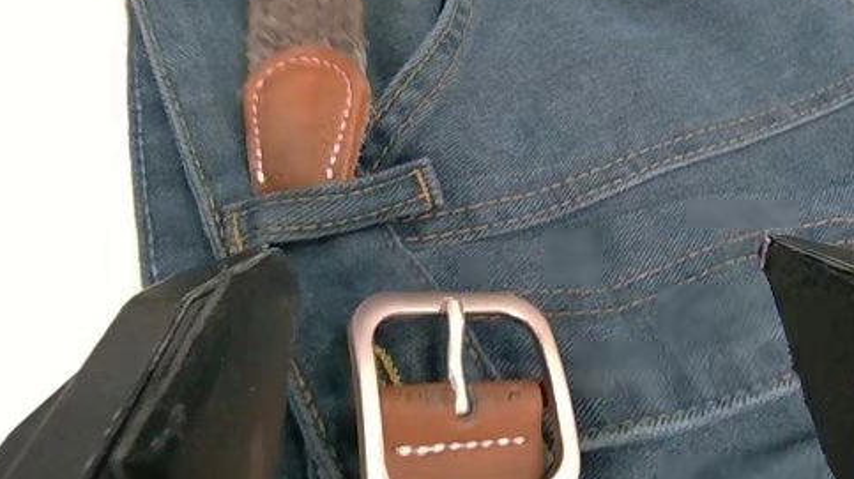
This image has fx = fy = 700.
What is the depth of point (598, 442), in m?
0.14
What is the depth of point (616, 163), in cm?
20.4
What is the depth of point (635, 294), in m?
0.17
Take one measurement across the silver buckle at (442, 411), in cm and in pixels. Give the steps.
Actual size ~ 3.8 cm
Endpoints: (358, 419), (568, 400)
Apparent size = sqrt((568 - 358)**2 + (419 - 400)**2) = 211 px
